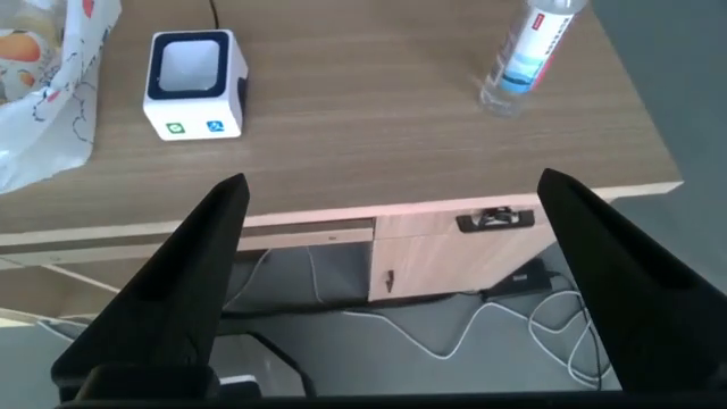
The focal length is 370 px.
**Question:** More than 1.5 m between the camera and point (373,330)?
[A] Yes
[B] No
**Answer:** B

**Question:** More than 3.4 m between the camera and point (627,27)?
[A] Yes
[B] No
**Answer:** B

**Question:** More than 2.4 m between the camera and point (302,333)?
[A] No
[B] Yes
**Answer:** A

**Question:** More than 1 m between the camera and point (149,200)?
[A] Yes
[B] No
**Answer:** B

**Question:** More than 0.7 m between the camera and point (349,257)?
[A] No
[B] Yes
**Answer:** B

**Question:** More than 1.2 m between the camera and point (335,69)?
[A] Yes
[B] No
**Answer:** B

